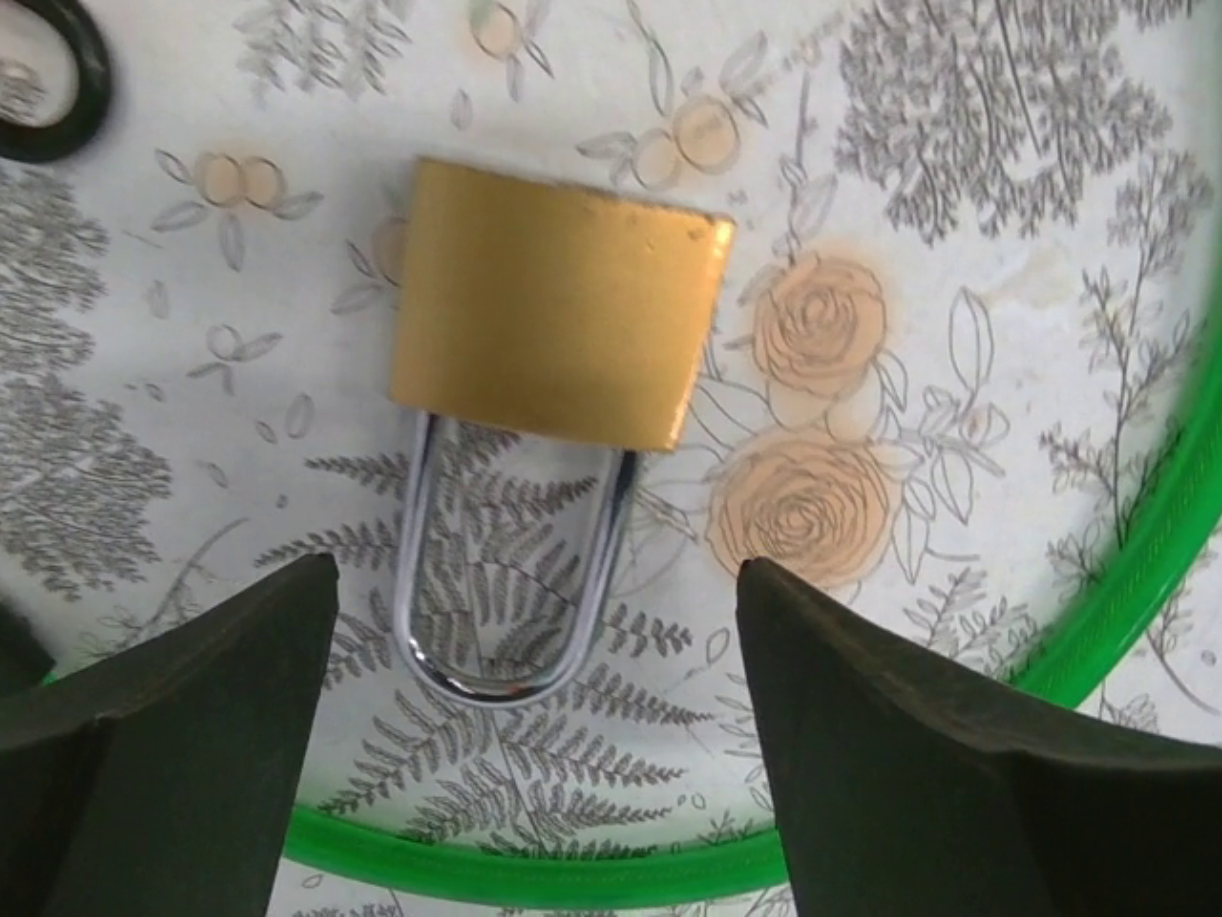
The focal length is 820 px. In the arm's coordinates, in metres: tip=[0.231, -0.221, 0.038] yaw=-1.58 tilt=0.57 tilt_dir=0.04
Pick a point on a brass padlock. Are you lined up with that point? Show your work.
Brass padlock: pixel (558, 308)
Where the gripper would land: (544, 512)
Error right in the image ≈ 0.003 m
Error up in the image ≈ 0.046 m
Image right, in the arm's axes = (cos(yaw), sin(yaw)) = (cos(-1.58), sin(-1.58)) = (-0.009, -1.000)
Image up, in the arm's axes = (-sin(yaw), cos(yaw)) = (1.000, -0.009)
Move = error right · image right + error up · image up = 0.003 · (-0.009, -1.000) + 0.046 · (1.000, -0.009) = (0.046, -0.003) m
Goal = tip + move = (0.231, -0.221) + (0.046, -0.003) = (0.277, -0.224) m
Distance to move = √(0.046² + (-0.003)²) = 0.046 m
Lined up (within 0.02 m)? 0.046 ≥ 0.02, so no
